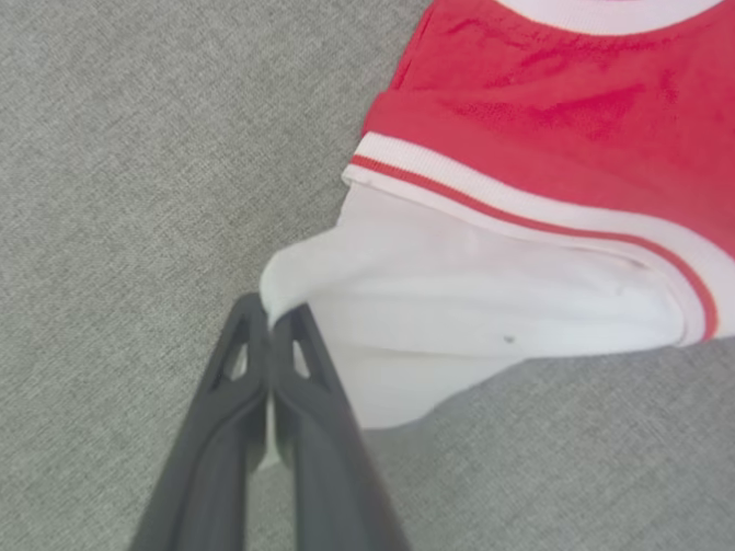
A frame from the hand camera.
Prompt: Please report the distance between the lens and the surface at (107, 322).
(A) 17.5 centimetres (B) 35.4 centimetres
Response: A

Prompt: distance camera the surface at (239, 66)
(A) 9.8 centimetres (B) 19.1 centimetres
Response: B

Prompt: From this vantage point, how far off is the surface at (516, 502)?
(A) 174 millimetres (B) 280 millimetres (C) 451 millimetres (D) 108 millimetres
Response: A

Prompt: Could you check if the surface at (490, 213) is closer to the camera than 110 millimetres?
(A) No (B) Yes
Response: A

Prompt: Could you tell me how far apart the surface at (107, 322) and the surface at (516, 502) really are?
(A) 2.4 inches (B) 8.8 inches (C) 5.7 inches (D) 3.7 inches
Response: C

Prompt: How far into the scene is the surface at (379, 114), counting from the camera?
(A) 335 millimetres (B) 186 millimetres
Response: B

